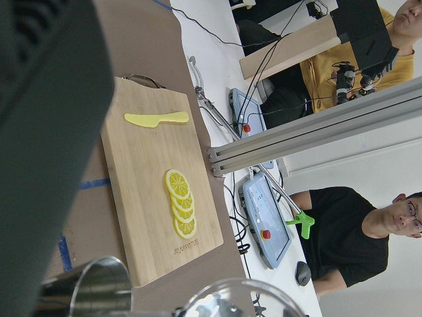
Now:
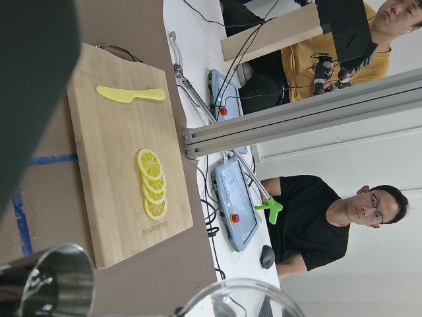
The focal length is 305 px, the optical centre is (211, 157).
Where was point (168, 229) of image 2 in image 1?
[199, 247]
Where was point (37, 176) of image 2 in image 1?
[74, 201]
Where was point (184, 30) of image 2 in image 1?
[203, 54]
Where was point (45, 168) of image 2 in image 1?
[81, 193]
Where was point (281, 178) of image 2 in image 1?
[311, 191]
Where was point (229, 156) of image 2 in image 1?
[255, 172]
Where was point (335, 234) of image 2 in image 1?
[374, 246]
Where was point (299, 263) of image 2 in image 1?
[338, 279]
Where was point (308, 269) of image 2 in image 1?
[347, 285]
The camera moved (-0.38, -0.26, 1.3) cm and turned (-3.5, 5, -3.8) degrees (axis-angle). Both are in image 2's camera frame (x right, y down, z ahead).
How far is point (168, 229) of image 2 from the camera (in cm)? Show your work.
Match in image 1: (199, 247)
Lens distortion: small
Corrected for the turn = (199, 247) rotated by (3.5, -5, 3.8) degrees = (167, 226)
Parallax in y = 226 - 229 = -3 px, too small to triangulate
Depth by eye ≈ 55.0 cm
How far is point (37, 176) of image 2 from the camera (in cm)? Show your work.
Match in image 1: (74, 201)
Lens distortion: small
Corrected for the turn = (74, 201) rotated by (3.5, -5, 3.8) degrees = (39, 173)
Parallax in y = 173 - 176 = -3 px, too small to triangulate
Depth by eye ≈ 37.4 cm
